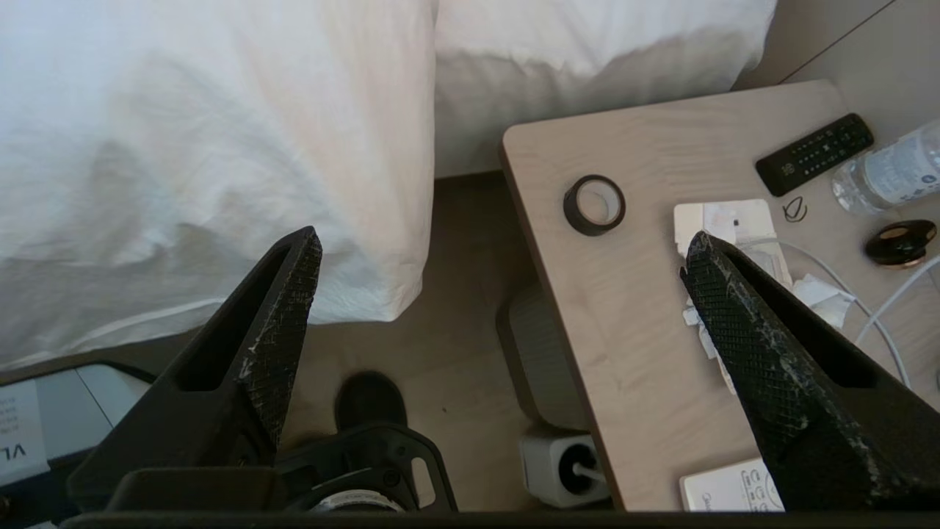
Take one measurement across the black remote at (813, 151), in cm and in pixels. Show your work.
True size ≈ 4.4 cm
Edge pixels: (805, 137), (824, 171)
Size in pixels = √((824 - 805)² + (171 - 137)²) = 39 px
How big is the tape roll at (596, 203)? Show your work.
True size ≈ 5.9 cm
Edge pixels: (573, 227), (615, 184)
Size in pixels = √((615 - 573)² + (227 - 184)²) = 60 px
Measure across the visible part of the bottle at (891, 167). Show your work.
True size ≈ 5.7 cm
Edge pixels: (882, 148), (907, 201)
Size in pixels = √((907 - 882)² + (201 - 148)²) = 59 px
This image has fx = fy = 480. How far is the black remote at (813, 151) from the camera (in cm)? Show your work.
Depth = focal length · true size / size in pixels = 480 · 4.4 / 39 = 54.2 cm
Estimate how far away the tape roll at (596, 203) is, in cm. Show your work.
Depth = focal length · true size / size in pixels = 480 · 5.9 / 60 = 47.2 cm
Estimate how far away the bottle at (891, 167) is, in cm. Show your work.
Depth = focal length · true size / size in pixels = 480 · 5.7 / 59 = 46.4 cm
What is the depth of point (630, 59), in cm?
47.5
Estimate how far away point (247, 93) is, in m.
0.298
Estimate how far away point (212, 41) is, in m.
0.282
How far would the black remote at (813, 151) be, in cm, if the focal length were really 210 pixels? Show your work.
Depth = focal length · true size / size in pixels = 210 · 4.4 / 39 = 23.7 cm
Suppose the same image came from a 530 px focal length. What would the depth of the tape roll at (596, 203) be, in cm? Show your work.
Depth = focal length · true size / size in pixels = 530 · 5.9 / 60 = 52.1 cm
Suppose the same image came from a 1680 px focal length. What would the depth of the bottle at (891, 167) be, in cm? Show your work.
Depth = focal length · true size / size in pixels = 1680 · 5.7 / 59 = 162.3 cm
